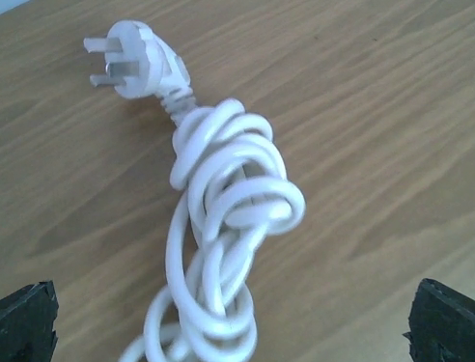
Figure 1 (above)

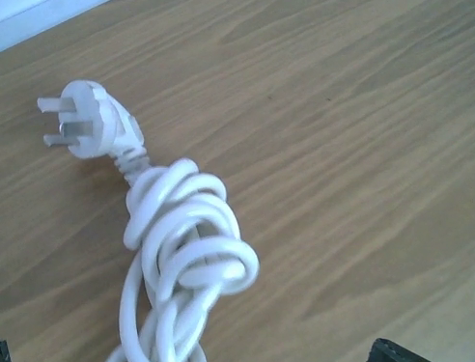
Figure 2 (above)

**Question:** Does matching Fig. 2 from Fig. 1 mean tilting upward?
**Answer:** yes

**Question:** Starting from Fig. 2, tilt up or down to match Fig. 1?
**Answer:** down

